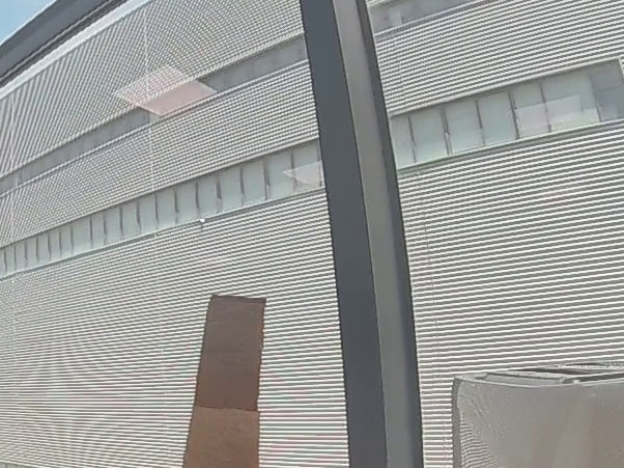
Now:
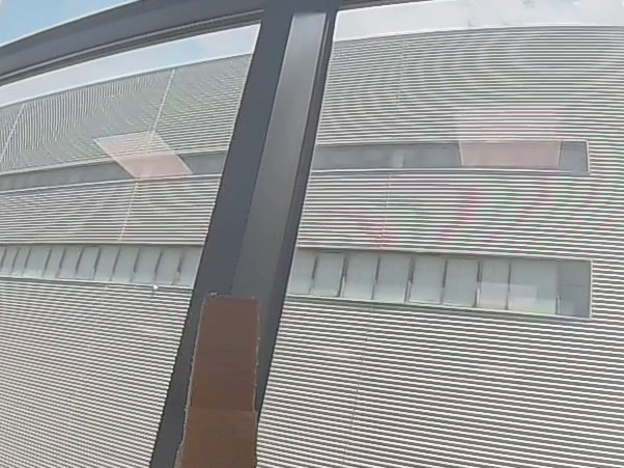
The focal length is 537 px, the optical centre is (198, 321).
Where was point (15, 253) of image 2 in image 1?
[120, 199]
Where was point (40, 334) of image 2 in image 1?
[176, 257]
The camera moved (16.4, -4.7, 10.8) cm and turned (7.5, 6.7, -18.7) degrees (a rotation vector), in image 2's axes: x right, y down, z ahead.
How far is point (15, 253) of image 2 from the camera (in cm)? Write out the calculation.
Match in image 1: (120, 199)
Lens distortion: too large to triangulate
Depth by eye ~ 122.3 cm
